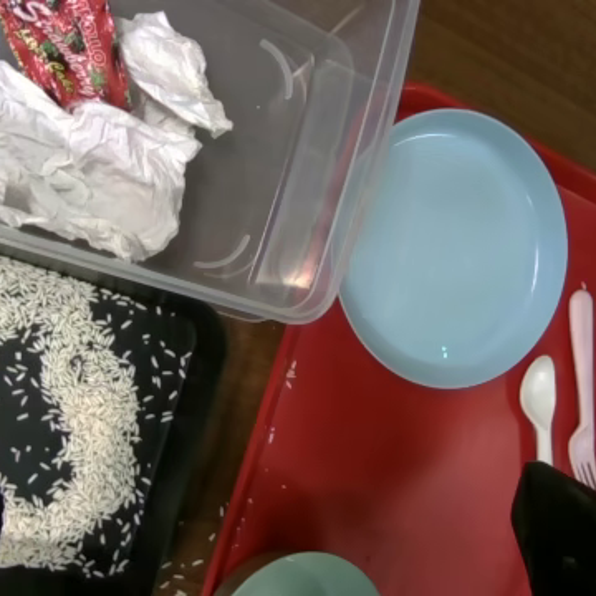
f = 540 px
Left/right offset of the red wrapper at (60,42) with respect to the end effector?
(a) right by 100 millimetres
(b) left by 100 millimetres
(b) left by 100 millimetres
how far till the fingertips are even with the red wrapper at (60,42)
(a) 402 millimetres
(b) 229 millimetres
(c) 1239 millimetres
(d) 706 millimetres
(b) 229 millimetres
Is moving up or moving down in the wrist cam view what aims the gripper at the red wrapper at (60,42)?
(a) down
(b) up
(b) up
